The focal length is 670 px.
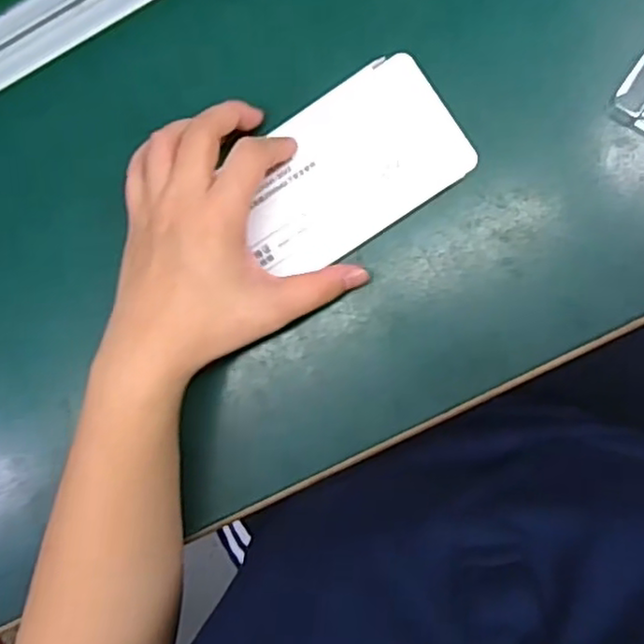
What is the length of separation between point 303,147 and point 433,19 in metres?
0.103

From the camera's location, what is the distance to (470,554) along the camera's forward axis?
26.4cm

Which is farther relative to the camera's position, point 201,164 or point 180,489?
point 180,489

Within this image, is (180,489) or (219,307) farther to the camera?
(180,489)

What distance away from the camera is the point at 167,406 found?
0.351m

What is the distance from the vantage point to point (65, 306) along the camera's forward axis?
40.8 cm

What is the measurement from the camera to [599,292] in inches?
14.83

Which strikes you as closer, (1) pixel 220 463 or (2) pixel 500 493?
(2) pixel 500 493

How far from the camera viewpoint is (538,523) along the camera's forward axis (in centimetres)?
27.3

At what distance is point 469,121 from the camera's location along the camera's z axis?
1.250 ft

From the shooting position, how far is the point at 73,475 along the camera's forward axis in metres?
0.358

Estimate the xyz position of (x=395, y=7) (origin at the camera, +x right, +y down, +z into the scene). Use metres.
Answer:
(0.042, -0.179, 0.380)

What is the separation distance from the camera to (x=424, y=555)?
0.267m

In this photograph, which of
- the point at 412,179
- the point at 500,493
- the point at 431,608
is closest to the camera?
the point at 431,608

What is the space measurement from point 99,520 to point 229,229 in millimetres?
165

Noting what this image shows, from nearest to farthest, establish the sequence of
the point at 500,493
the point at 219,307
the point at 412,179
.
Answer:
the point at 500,493 → the point at 219,307 → the point at 412,179

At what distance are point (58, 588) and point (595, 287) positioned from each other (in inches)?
13.30

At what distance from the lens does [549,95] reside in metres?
0.375

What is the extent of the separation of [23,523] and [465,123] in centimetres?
36.4

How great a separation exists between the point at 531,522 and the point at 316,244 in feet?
0.626

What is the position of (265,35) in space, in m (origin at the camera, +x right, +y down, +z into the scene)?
(-0.033, -0.166, 0.387)

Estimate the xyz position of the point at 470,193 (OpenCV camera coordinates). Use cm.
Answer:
(8.5, -7.3, 38.2)

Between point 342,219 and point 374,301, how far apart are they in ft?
0.167
